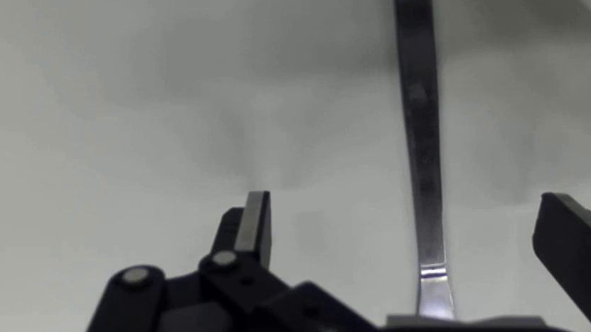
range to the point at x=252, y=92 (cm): 16.0
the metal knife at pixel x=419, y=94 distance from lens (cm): 15.7
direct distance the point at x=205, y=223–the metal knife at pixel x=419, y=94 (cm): 8.7
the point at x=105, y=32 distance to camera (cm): 15.7
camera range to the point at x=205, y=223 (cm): 17.5
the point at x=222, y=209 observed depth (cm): 17.3
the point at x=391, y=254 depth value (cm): 17.5
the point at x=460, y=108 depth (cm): 15.8
